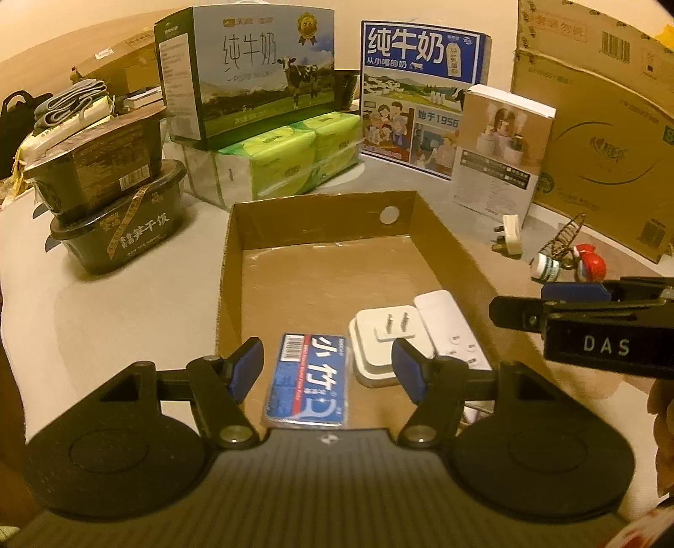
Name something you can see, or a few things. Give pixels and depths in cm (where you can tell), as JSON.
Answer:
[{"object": "blue floss pick pack", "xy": [308, 382], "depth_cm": 19.6}, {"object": "white plug adapter", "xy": [386, 337]}, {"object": "cardboard tray", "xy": [228, 270], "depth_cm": 25.5}]

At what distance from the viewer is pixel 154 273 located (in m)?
0.34

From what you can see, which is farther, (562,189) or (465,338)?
(562,189)

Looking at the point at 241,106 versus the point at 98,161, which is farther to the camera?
the point at 241,106

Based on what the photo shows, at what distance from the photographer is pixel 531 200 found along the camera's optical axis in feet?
1.23

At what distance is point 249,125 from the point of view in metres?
0.40

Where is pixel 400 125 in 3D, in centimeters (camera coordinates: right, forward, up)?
(13.3, 52.7, 25.8)

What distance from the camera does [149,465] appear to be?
0.04 meters

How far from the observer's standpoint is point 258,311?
11.40 inches

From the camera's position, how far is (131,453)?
1.81 inches

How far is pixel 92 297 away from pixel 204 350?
18.2cm

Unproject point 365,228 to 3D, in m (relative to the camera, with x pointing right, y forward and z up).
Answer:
(0.044, 0.371, 0.045)

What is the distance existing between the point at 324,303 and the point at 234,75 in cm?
31.1

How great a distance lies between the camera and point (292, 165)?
412 millimetres

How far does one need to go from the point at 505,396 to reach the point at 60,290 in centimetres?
46.7

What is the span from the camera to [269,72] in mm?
382

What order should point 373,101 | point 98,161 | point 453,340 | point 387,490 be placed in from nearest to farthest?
point 387,490 → point 453,340 → point 98,161 → point 373,101

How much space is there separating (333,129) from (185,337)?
0.37m
